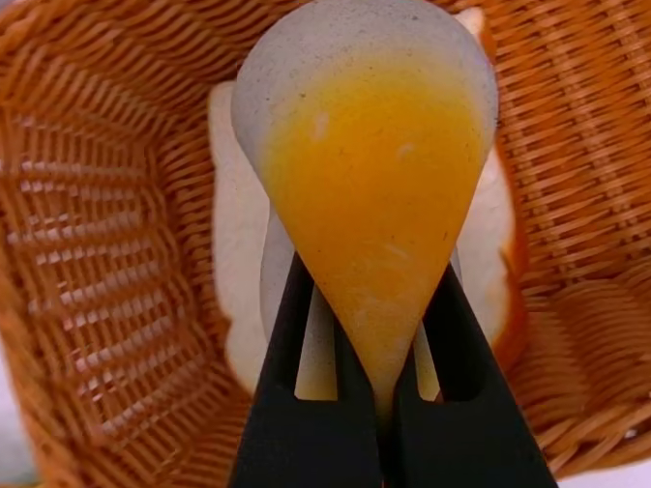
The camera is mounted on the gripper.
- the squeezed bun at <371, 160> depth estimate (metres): 0.084
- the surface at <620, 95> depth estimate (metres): 0.227
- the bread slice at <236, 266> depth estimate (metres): 0.214
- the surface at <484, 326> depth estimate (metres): 0.180
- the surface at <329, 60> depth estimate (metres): 0.088
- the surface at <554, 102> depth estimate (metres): 0.234
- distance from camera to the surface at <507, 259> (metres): 0.185
